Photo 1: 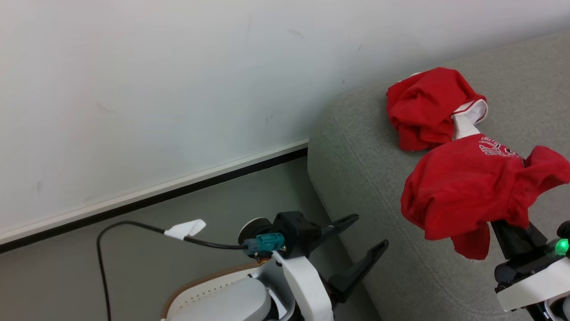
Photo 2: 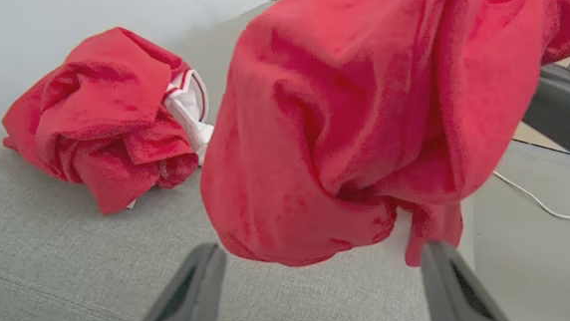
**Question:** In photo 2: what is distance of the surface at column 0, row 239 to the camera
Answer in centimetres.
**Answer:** 40.5 centimeters

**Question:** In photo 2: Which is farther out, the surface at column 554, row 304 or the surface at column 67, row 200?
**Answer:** the surface at column 554, row 304

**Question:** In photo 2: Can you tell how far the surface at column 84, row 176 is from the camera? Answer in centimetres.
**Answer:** 40.2 centimeters

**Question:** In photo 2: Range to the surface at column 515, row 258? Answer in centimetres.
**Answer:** 107.7 centimeters

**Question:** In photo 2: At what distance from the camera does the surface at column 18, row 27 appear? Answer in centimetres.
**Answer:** 69.4 centimeters

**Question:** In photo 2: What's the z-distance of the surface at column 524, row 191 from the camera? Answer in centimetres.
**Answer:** 134.9 centimeters

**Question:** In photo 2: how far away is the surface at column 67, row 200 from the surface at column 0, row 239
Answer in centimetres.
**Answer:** 6.2 centimeters

